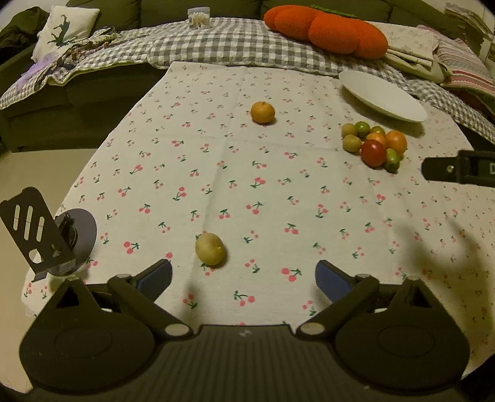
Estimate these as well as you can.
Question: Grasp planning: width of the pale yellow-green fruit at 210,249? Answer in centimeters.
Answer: 2.4 centimeters

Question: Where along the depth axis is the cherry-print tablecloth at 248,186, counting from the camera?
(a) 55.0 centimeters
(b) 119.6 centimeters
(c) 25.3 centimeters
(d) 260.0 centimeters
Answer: c

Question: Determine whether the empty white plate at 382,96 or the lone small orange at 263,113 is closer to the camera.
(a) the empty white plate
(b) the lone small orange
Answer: b

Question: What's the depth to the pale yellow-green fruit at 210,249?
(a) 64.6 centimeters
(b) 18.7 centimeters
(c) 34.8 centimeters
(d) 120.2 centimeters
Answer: b

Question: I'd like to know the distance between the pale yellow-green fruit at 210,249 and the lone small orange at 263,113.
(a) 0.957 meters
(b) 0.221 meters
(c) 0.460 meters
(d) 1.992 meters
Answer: b

